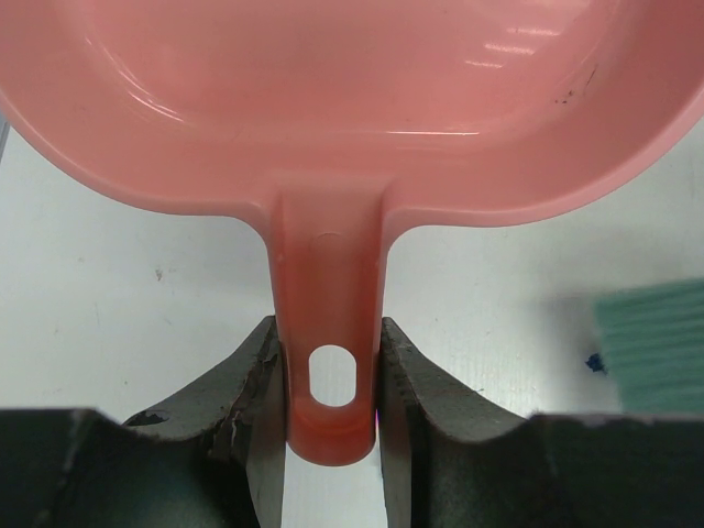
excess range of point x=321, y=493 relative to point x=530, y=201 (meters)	0.221
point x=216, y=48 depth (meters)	0.123
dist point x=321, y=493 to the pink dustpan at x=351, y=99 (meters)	0.286
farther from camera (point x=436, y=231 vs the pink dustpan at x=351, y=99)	point x=436, y=231
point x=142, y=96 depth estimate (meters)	0.126
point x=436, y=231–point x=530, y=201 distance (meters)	0.267
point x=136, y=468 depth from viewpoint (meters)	0.040
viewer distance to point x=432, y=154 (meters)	0.124
